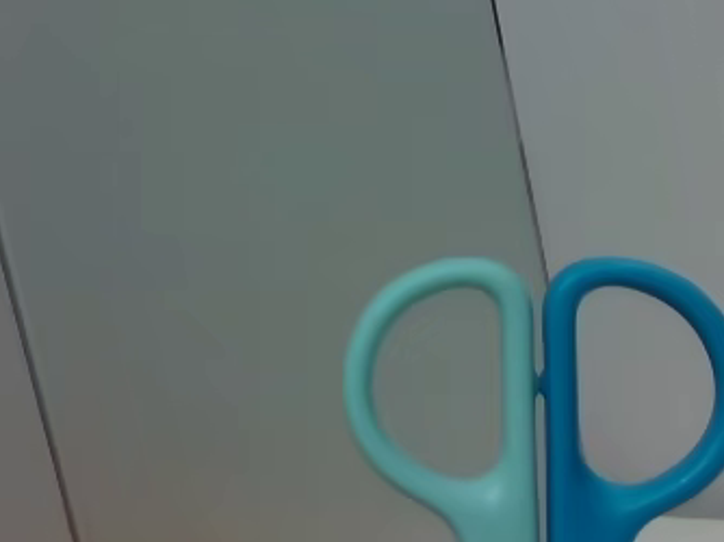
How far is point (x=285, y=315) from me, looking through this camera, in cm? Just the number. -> 51.6
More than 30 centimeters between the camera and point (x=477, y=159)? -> Yes
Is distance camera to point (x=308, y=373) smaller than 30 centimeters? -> No
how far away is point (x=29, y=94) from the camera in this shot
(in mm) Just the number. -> 396
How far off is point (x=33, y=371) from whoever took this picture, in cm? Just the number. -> 39.2
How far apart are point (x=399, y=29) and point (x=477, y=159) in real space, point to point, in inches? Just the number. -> 3.8
